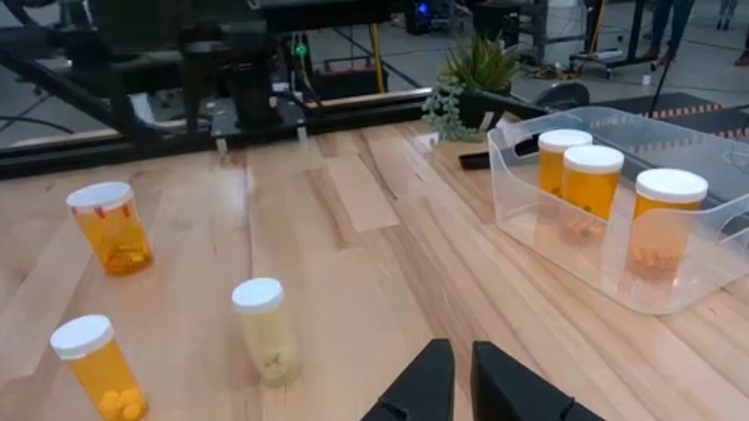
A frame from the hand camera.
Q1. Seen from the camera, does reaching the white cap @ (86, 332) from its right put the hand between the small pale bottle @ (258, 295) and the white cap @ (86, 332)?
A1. Yes

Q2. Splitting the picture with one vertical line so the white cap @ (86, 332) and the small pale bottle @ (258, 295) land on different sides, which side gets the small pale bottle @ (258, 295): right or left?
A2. Right

